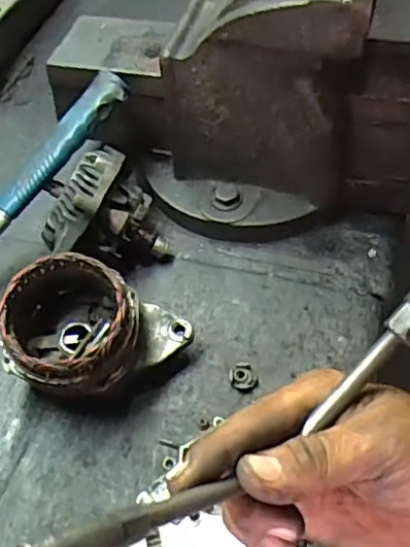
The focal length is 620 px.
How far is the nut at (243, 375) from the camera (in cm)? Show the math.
Edge pixels: (228, 377), (258, 377)
Actual size ≈ 2.8 cm
Size in pixels = 258 - 228 = 30 px
Depth = focal length × actual size / size in pixels = 620 × 2.8 / 30 = 57.9 cm
